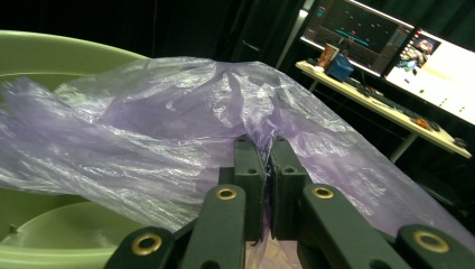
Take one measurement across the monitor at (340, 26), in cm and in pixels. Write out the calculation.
True size ≈ 63.5 cm
Opposite edges: (309, 12), (398, 53)
Size in the image = √((398 − 309)² + (53 − 12)²) = 98 px
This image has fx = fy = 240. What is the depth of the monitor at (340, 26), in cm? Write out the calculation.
Distance from the camera = focal length × true size / size in the image = 240 × 63.5 / 98 = 155.5 cm
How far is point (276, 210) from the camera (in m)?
0.079
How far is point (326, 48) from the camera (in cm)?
146.1
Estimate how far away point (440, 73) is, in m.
1.510
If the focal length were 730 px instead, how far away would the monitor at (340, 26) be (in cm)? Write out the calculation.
Distance from the camera = focal length × true size / size in the image = 730 × 63.5 / 98 = 473.0 cm
